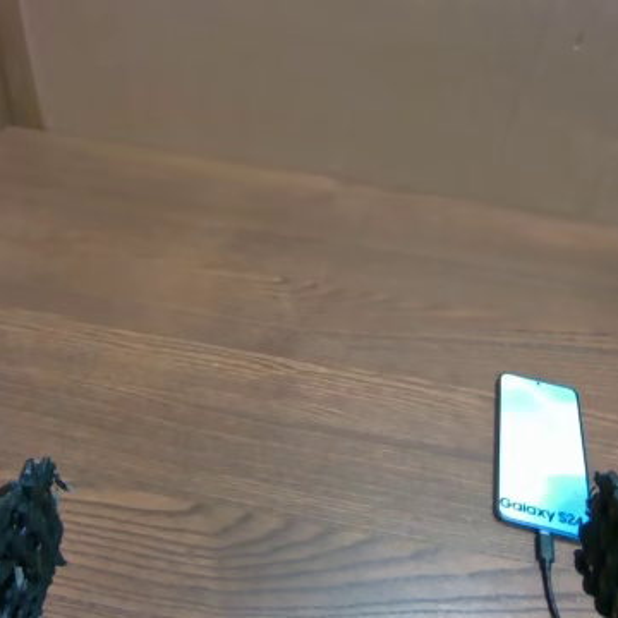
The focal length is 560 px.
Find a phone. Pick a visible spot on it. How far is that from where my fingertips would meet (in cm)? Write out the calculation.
Where the fingertips would meet: pixel (323, 507), depth ≈ 9.5 cm
Phone: pixel (543, 486), depth ≈ 45.1 cm
Forward = object depth − fingertip depth = 45.1 − 9.5 = 35.6 cm
Right of the fingertips ≈ 17.5 cm
Down from the fingertips ≈ 11.0 cm
Distance = √(forward² + right² + down²) = √(35.6² + 17.5² + 11.0²) = 41.2 cm
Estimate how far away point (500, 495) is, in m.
0.442
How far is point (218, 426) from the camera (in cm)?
47.0
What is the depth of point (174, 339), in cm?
54.1
